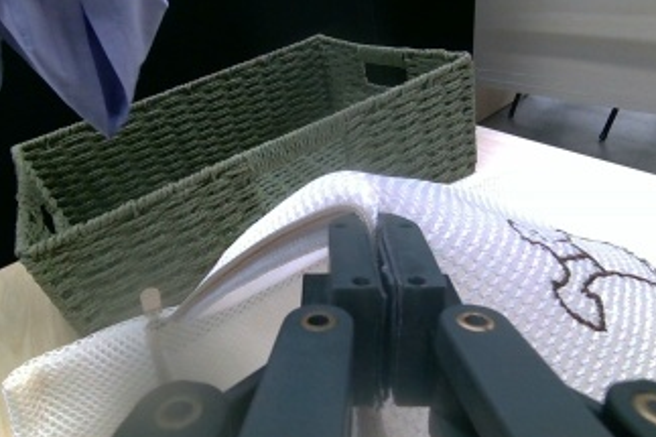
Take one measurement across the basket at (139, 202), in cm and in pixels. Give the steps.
Actual size: about 37.5 cm
Opposite edges: (16, 253), (472, 87)
Size in the image = sqrt((472 - 16)^2 + (253 - 87)^2) = 485 px
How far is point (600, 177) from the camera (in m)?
0.395
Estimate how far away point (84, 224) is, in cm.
26.8
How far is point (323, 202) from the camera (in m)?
0.153
